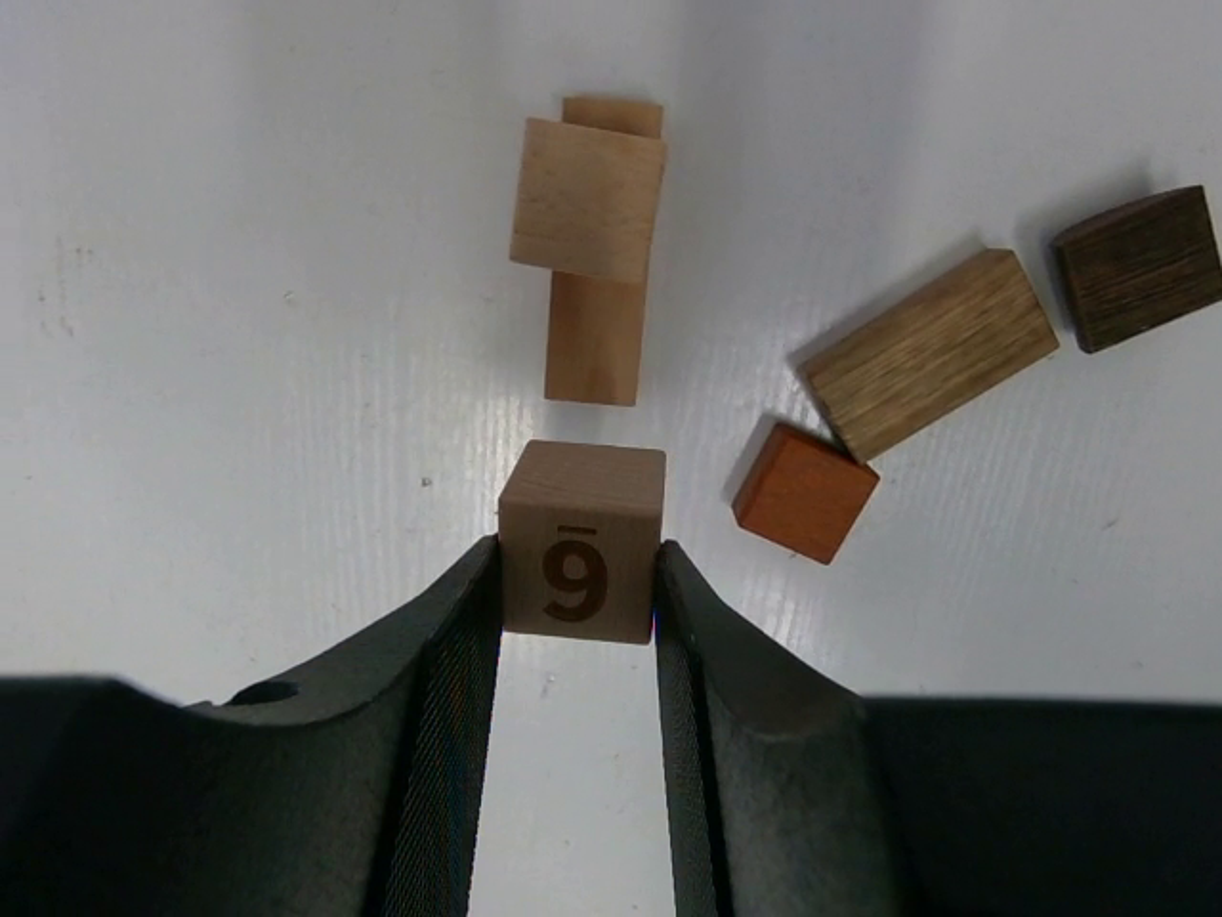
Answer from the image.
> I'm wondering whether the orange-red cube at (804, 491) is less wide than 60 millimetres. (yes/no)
yes
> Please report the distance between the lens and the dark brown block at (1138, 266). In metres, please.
0.181 metres
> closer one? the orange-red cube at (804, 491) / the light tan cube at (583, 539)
the light tan cube
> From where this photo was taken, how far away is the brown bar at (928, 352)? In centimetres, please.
19.2 centimetres
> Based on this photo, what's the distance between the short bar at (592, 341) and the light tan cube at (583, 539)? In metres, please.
0.074 metres
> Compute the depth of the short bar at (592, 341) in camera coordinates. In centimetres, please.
19.3 centimetres
